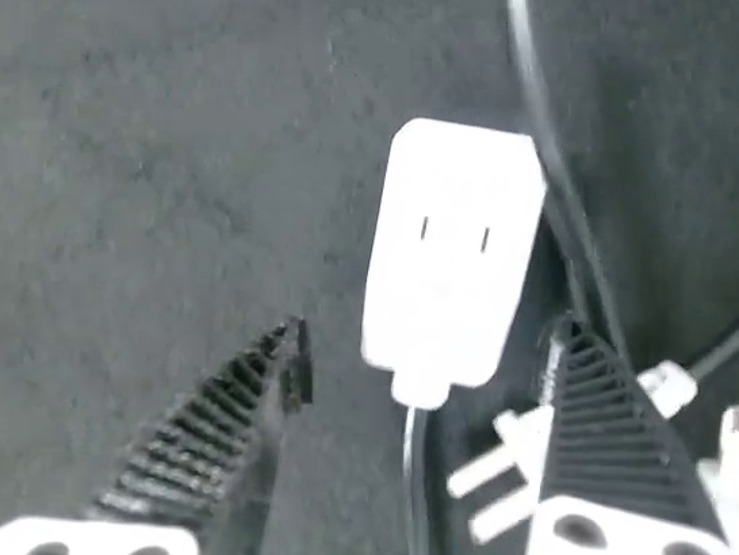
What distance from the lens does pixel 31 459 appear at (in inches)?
6.14

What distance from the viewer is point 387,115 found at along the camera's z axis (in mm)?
138

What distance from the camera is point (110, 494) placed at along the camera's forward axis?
86mm

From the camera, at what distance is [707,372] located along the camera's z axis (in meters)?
0.14

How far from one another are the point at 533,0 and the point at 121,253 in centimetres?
11.1

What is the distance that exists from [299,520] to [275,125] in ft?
0.31

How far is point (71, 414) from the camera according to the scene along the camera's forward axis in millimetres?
154

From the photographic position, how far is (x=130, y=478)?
88 millimetres

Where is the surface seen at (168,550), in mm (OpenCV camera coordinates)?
(-24, 32, 74)

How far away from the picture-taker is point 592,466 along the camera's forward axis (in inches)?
3.51

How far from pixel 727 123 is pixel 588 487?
0.09 m

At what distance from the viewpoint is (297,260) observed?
0.14m

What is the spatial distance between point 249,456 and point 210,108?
0.08 meters

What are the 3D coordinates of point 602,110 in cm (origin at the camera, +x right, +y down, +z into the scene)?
(5.1, -3.6, 13.3)

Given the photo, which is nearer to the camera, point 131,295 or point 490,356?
point 490,356

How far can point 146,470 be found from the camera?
9.0 cm

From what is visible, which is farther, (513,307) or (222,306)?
(222,306)

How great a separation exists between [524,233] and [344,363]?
0.05m

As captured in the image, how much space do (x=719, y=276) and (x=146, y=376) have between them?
133mm

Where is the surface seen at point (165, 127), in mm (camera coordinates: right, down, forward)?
(-48, -35, 144)
